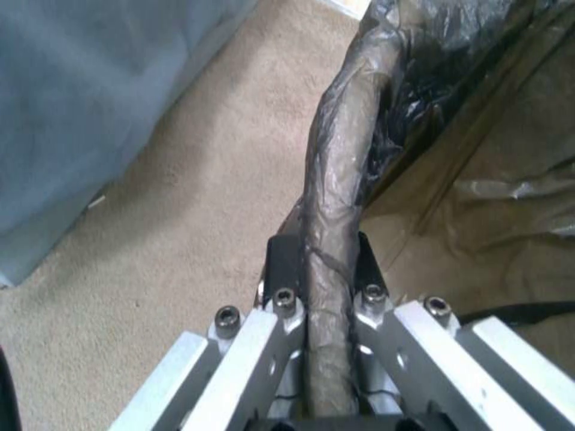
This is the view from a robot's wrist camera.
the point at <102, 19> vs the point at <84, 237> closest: the point at <102, 19>
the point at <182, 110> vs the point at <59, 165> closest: the point at <59, 165>
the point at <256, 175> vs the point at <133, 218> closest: the point at <133, 218>
